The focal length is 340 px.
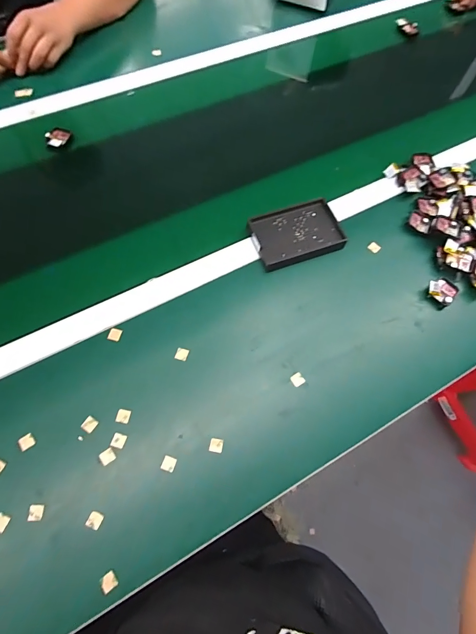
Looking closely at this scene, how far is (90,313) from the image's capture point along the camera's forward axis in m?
0.479

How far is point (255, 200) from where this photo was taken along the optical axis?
22.83 inches

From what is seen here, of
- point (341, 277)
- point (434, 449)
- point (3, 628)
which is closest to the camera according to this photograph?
point (3, 628)

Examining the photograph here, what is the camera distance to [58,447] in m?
0.416

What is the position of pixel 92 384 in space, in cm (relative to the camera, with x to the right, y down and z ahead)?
(-19.3, 8.9, 44.6)

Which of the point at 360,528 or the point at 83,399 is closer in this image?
the point at 83,399

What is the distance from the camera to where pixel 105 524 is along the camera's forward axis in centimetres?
39.0

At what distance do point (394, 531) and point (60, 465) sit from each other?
111.3cm

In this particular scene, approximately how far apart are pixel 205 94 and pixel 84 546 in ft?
2.963

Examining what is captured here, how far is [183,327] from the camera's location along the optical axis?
475 millimetres

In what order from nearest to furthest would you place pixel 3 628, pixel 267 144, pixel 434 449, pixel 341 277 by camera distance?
pixel 3 628, pixel 341 277, pixel 267 144, pixel 434 449

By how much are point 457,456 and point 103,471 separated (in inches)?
43.37

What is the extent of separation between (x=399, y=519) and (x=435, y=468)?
203 mm

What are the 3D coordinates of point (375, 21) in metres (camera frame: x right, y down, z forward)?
(0.320, -0.687, 0.784)

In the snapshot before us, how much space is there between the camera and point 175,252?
564 mm

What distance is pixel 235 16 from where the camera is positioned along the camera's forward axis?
875 millimetres

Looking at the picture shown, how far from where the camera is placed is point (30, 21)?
1.977 feet

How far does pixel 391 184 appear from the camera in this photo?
23.49 inches

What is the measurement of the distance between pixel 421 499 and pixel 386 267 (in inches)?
36.71

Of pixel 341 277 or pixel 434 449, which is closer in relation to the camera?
pixel 341 277

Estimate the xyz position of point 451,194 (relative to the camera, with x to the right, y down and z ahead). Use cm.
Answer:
(36.5, -20.9, 57.6)

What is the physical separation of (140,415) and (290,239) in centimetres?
33.8

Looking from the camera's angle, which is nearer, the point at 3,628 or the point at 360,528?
the point at 3,628
